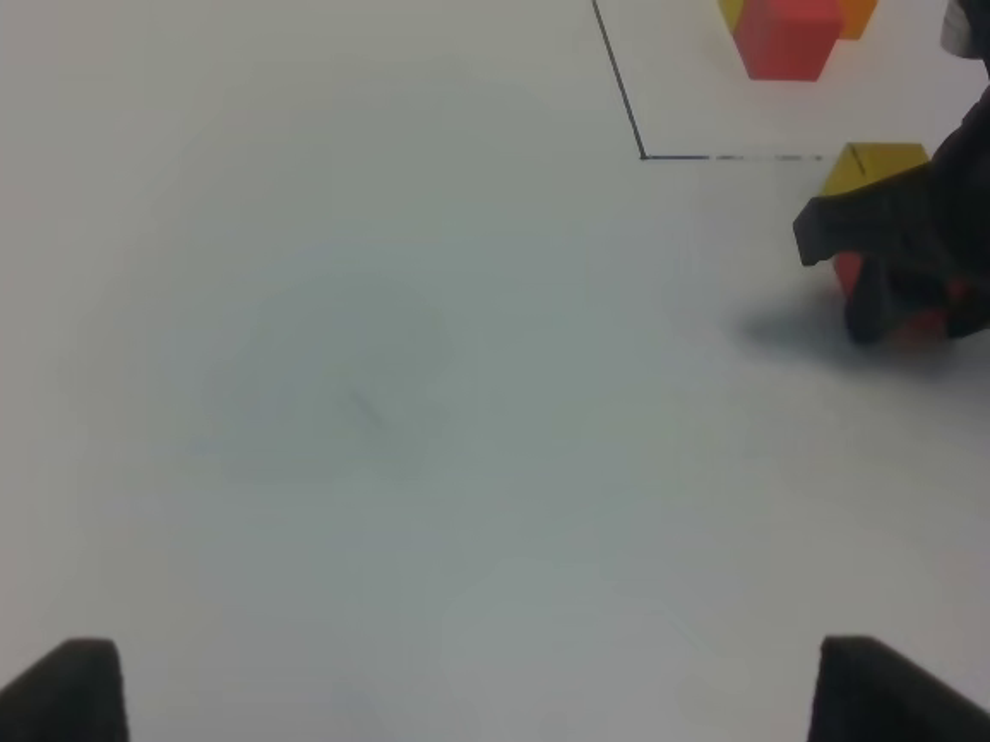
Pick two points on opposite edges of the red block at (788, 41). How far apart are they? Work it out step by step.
True span ≈ 5.2 cm
Edges: (737, 41), (836, 41)
Span in pixels = 836 − 737 = 99 px
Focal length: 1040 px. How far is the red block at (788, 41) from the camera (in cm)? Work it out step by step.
Depth = focal length × true span ÷ span in pixels = 1040 × 5.2 ÷ 99 = 54.6 cm
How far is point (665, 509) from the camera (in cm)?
40.8
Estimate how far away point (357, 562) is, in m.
0.381
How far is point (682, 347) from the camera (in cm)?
45.6
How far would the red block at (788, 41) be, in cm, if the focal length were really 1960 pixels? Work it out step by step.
Depth = focal length × true span ÷ span in pixels = 1960 × 5.2 ÷ 99 = 102.9 cm
